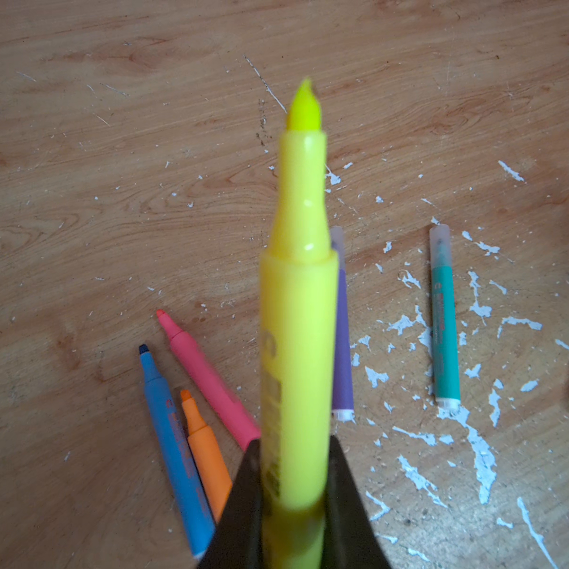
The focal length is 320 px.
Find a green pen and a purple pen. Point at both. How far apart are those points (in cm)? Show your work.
Green pen: at (445, 356), depth: about 22.5 cm
Purple pen: at (344, 401), depth: about 20.9 cm
Gap across the image: about 7.8 cm
Depth gap = 22.5 - 20.9 = 1.6 cm
Total distance = sqrt(gap across the image^2 + depth gap^2) = sqrt(7.8^2 + 1.6^2) = 8.0 cm
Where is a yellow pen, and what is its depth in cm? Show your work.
Position in the image: (299, 261)
Opposite edges: (261, 324), (334, 324)
Span in the image = 334 - 261 = 73 px
Physical span: about 1.4 cm
Distance = focal length * physical span / span in the image = 320 * 1.4 / 73 = 6.1 cm
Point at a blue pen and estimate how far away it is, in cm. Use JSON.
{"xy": [170, 433], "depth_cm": 19.4}
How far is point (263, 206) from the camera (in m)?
0.276
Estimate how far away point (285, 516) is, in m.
0.071
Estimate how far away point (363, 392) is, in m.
0.223
